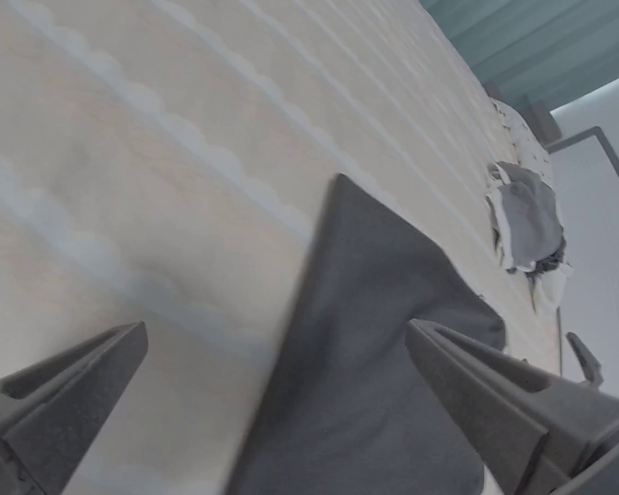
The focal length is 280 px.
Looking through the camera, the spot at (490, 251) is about 17 inches away.
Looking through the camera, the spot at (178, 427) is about 4 inches away.
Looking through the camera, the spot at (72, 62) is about 4 inches away.
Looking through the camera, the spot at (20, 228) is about 3 inches away.
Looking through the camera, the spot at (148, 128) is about 5 inches away.
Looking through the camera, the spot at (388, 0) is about 19 inches away.
